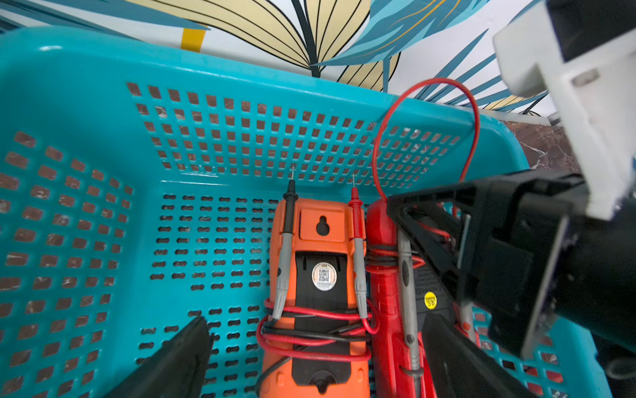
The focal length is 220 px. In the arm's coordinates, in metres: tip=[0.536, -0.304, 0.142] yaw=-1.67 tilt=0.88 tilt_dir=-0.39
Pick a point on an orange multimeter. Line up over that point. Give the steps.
Orange multimeter: at (320, 241)
Going straight down, the gripper lands at: (285, 310)
Gap right in the image: about 0.028 m
Gap up in the image: about 0.048 m
Image right, in the arm's axes = (cos(yaw), sin(yaw)) = (cos(-1.67), sin(-1.67)) = (-0.099, -0.995)
Image up, in the arm's axes = (-sin(yaw), cos(yaw)) = (0.995, -0.099)
Move = gap right * image right + gap up * image up = 0.028 * (-0.099, -0.995) + 0.048 * (0.995, -0.099) = (0.045, -0.033) m
Goal = tip + move = (0.536, -0.304) + (0.045, -0.033) = (0.581, -0.337) m
Distance to move = sqrt(0.045^2 + (-0.033)^2) = 0.056 m
Lined up before the move (within 0.02 m)? 0.056 >= 0.02, so no
